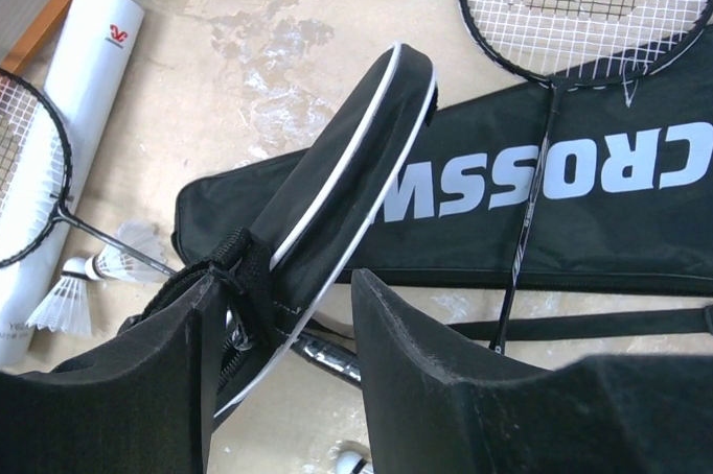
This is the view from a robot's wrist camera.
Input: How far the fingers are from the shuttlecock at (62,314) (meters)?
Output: It's 0.373 m.
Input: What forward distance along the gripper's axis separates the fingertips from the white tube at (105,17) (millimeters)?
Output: 349 mm from the fingertips.
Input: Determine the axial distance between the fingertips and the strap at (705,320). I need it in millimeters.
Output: Roughly 84 mm ahead of the tips.
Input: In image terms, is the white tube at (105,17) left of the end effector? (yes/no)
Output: yes
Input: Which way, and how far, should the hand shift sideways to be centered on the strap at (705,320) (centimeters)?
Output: 32.6 cm to the right or so.
